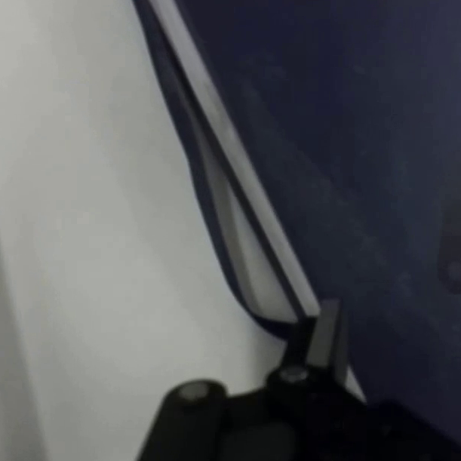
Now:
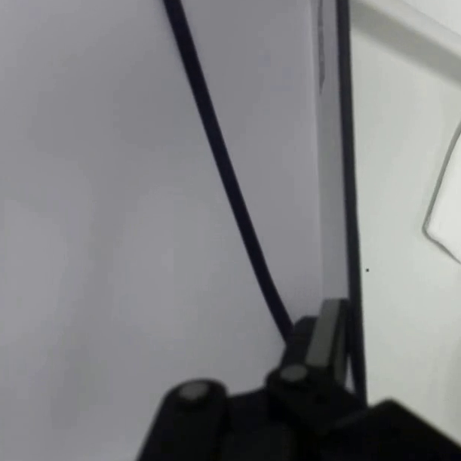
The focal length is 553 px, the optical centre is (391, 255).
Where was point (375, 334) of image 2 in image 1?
out of view
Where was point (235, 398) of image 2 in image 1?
on the gripper
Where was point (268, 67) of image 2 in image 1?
out of view
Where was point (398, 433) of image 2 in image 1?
on the gripper
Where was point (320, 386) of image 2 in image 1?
on the gripper
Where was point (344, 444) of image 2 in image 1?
on the gripper
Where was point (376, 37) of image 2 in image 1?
out of view
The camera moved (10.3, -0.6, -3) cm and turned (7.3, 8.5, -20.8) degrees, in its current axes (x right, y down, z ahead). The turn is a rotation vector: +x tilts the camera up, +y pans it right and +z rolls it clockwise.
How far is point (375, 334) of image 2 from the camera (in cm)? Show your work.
Same point in image 1: out of view, so can't triangulate
Depth ≈ 32.9 cm
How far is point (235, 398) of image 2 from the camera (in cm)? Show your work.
Same point in image 1: it moves with the camera, so can't triangulate
Depth ≈ 11.3 cm
